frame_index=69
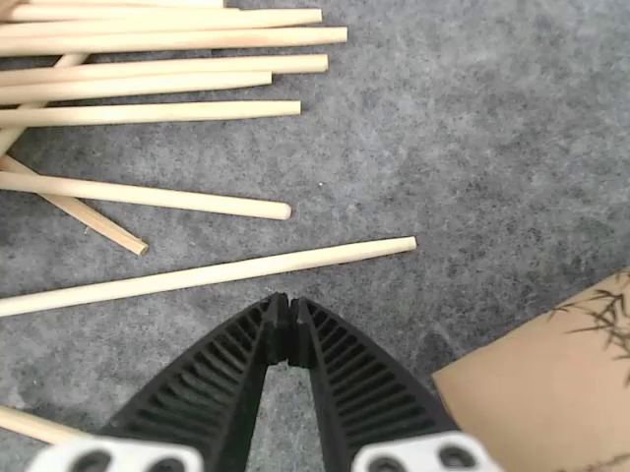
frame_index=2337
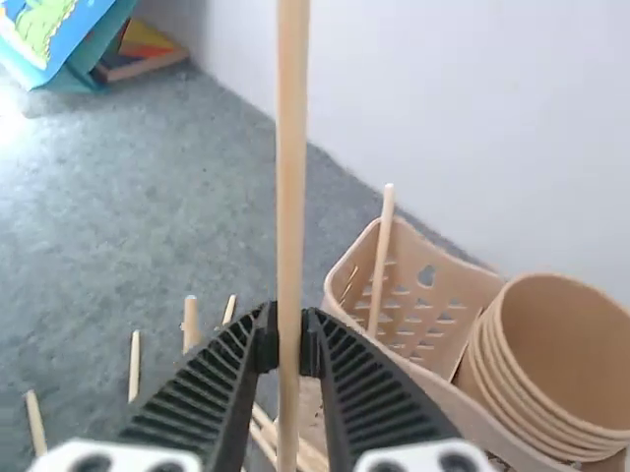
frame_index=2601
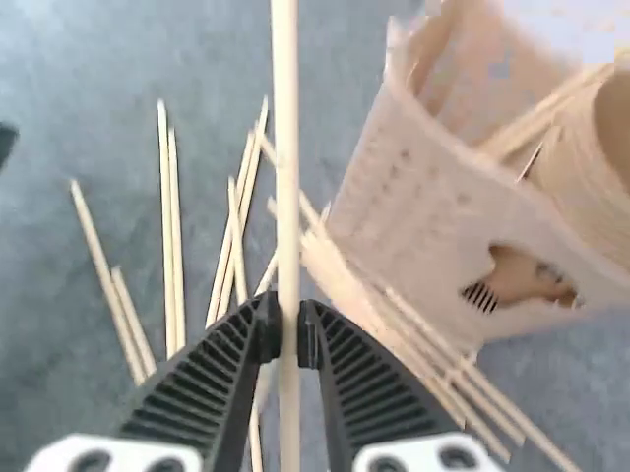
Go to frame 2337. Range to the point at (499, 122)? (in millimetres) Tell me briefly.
Roughly 398 millimeters.

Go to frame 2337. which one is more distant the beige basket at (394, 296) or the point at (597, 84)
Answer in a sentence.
The point at (597, 84) lies farther out.

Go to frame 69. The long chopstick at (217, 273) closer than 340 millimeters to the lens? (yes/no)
Yes.

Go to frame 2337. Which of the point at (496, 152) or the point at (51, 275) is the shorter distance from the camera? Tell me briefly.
Going with the point at (51, 275).

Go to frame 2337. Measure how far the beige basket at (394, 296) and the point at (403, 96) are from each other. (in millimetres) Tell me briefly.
Close to 241 millimeters.

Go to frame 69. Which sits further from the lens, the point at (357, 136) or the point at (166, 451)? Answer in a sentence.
I think the point at (357, 136).

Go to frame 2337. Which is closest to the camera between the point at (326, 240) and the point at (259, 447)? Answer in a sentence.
The point at (259, 447) is nearer.

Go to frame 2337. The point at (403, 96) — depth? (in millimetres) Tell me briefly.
443 millimeters, roughly.

